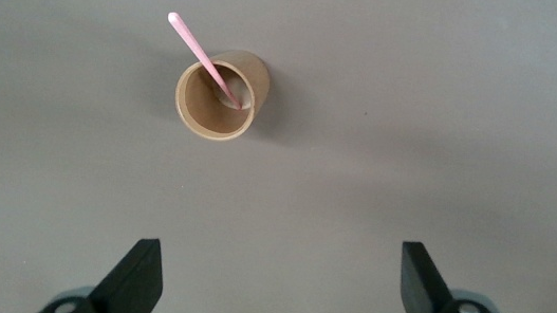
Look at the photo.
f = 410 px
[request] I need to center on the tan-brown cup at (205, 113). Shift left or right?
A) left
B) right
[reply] A) left
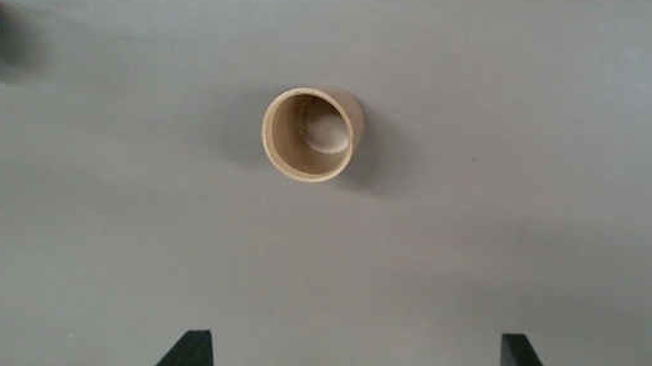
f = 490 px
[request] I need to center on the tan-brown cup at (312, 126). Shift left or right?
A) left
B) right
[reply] A) left
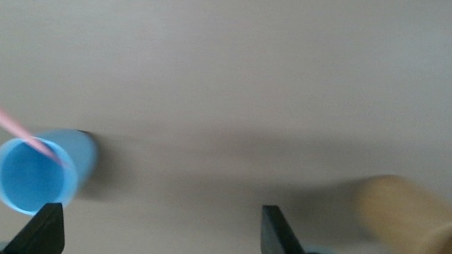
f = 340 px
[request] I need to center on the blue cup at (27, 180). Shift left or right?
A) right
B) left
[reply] B) left
